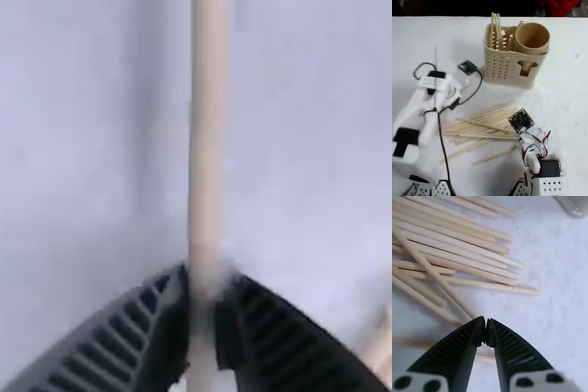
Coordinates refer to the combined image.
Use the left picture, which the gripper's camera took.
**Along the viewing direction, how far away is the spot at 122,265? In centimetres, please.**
The depth is 15 centimetres.

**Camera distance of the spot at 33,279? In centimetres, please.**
The spot at 33,279 sits about 15 centimetres away.

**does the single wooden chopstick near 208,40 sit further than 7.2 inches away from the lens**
No.

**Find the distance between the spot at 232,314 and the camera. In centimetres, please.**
Looks like 12 centimetres.

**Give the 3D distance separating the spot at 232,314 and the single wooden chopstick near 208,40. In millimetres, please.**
Approximately 52 millimetres.

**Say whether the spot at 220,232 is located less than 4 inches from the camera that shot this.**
No.

